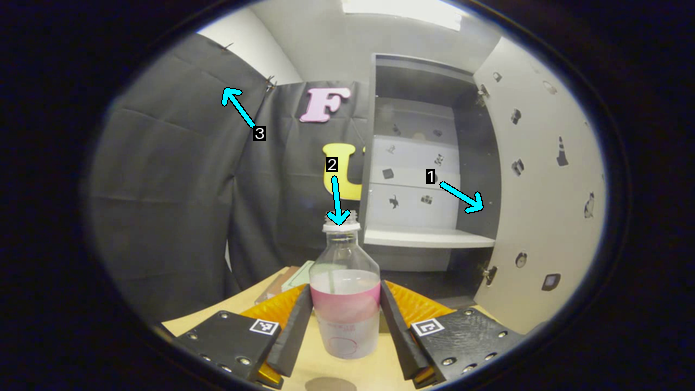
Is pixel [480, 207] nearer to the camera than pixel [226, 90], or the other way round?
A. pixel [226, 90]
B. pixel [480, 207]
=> B. pixel [480, 207]
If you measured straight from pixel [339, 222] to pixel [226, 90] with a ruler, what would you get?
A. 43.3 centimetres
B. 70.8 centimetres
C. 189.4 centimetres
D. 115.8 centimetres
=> D. 115.8 centimetres
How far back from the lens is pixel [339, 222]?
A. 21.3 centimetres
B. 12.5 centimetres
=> B. 12.5 centimetres
